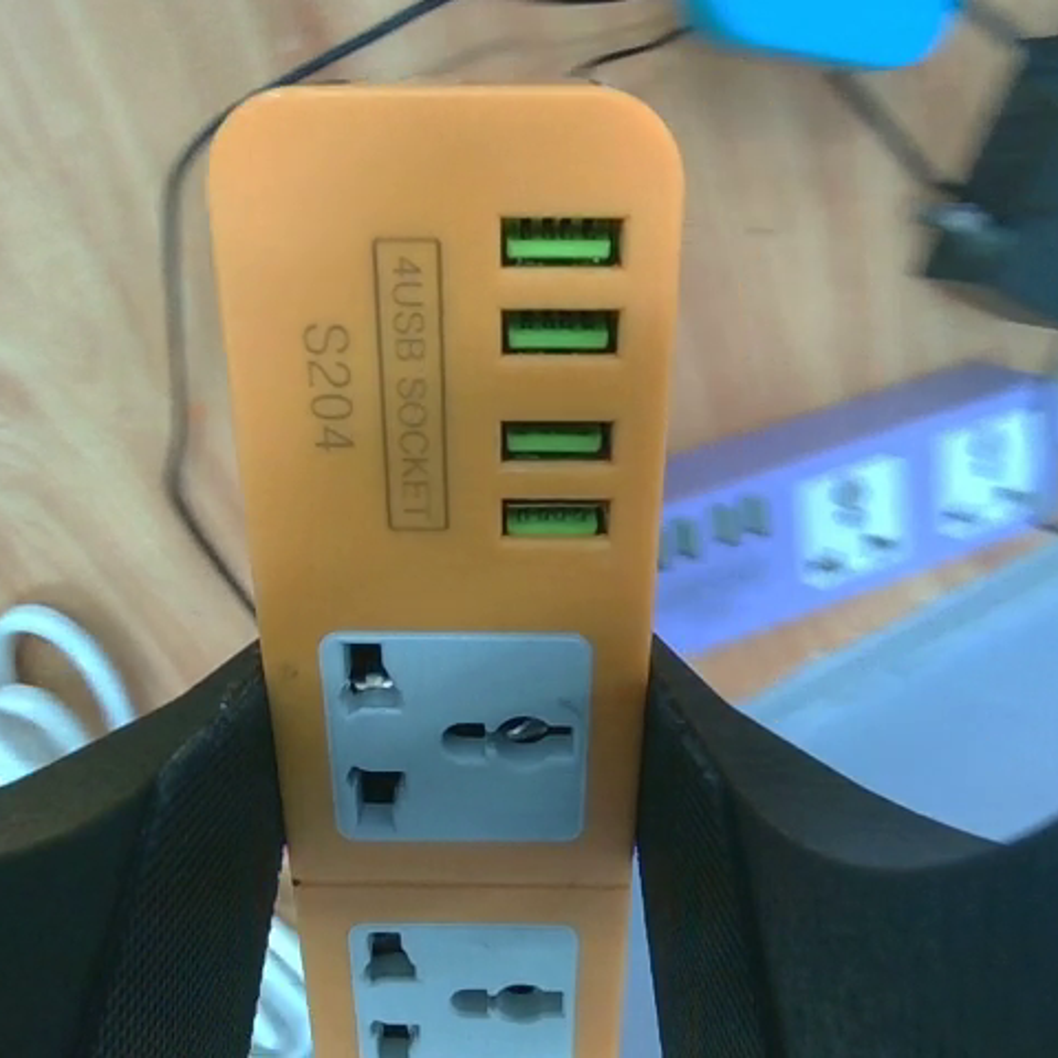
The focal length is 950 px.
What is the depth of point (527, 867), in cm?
12.7
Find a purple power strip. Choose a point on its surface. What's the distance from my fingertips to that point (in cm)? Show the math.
Where the fingertips would meet: pixel (462, 648), depth ≈ 14.9 cm
Purple power strip: pixel (836, 501), depth ≈ 27.4 cm
Ahead = object depth − fingertip depth = 27.4 − 14.9 = 12.5 cm
Right of the fingertips ≈ 10.3 cm
Down from the fingertips ≈ -2.6 cm
Straight-line distance = √(ahead² + right² + down²) = √(12.5² + 10.3² + (-2.6)²) = 16.4 cm
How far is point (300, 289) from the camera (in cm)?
9.6
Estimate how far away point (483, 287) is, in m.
0.096
